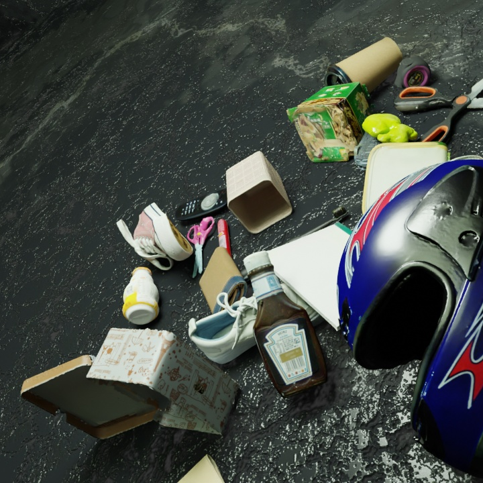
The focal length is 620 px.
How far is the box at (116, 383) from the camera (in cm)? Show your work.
Edge pixels: (20, 391), (238, 384)
Real size across the line of sight ≈ 31.4 cm
Size in pixels = √((238 − 20)² + (391 − 384)²) = 218 px
Depth = focal length × real size / size in pixels = 620 × 31.4 / 218 = 89.3 cm
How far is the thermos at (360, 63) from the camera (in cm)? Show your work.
Edge pixels: (326, 85), (399, 47)
Real size across the line of sight ≈ 15.4 cm
Size in pixels = √((399 − 326)² + (85 − 47)²) = 82 px
Depth = focal length × real size / size in pixels = 620 × 15.4 / 82 = 116.4 cm
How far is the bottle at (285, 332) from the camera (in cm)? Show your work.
Edge pixels: (255, 252), (304, 390)
Real size across the line of sight ≈ 19.7 cm
Size in pixels = √((304 − 255)² + (390 − 252)²) = 146 px
Depth = focal length × real size / size in pixels = 620 × 19.7 / 146 = 83.7 cm
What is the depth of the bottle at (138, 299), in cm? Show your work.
Edge pixels: (141, 266), (140, 325)
Real size across the line of sight ≈ 10.5 cm
Size in pixels = √((141 − 140)² + (325 − 266)²) = 59 px
Depth = focal length × real size / size in pixels = 620 × 10.5 / 59 = 110.3 cm
